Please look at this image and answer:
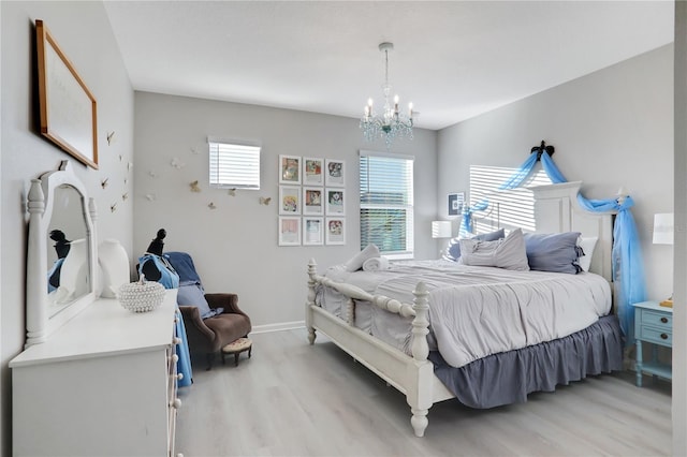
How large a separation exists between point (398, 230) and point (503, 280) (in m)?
2.69

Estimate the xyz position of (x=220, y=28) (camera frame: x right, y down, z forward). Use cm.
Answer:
(-90, -146, 275)

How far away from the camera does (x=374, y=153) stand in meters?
5.16

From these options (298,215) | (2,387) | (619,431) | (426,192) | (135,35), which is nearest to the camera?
(2,387)

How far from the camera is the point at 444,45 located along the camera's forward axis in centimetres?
300

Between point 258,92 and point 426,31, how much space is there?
202 centimetres

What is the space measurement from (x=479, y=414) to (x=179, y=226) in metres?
3.41

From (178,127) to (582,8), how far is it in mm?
3816

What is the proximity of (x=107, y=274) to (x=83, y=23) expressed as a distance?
4.34ft

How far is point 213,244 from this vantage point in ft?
14.1

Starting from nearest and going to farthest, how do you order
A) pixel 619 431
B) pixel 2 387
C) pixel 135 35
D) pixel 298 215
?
pixel 2 387 → pixel 619 431 → pixel 135 35 → pixel 298 215

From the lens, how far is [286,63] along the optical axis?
3.34 metres

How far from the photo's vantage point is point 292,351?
12.4 ft

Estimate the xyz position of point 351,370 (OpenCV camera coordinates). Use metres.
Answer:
(0.07, 1.23, 3.25)

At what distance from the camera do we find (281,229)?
182 inches

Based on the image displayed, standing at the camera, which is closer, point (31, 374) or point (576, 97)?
point (31, 374)

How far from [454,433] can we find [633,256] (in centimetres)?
221

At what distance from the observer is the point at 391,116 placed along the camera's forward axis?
3076 mm

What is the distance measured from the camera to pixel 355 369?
3275 millimetres

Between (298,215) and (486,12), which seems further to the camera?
(298,215)

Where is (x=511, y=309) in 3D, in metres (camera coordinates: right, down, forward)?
(1.13, 0.55, 2.54)

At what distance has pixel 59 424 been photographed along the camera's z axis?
43.2 inches

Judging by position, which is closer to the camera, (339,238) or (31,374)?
(31,374)
